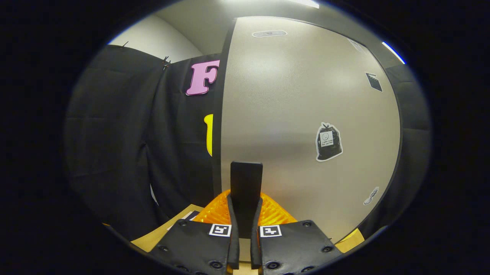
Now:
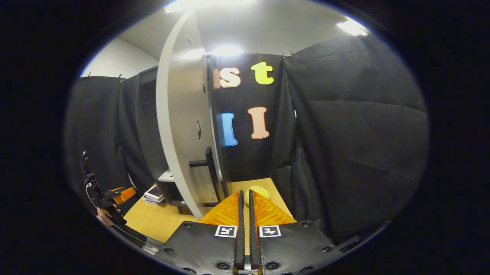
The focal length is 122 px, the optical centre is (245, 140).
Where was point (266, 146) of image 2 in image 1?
hidden
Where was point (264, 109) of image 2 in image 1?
hidden
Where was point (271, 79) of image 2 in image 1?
hidden
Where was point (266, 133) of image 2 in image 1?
hidden
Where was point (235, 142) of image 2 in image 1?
hidden
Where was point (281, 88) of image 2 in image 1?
hidden
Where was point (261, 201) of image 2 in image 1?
on the gripper
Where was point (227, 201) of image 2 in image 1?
on the gripper
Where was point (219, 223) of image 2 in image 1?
on the gripper
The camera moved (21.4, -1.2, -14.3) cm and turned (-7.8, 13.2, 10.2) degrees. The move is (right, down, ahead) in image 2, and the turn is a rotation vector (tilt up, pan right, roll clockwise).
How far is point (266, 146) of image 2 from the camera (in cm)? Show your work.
In image 1: hidden, so can't triangulate
Depth by eye ≈ 110.0 cm
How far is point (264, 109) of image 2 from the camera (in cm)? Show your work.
In image 1: hidden, so can't triangulate
Depth by eye ≈ 103.7 cm
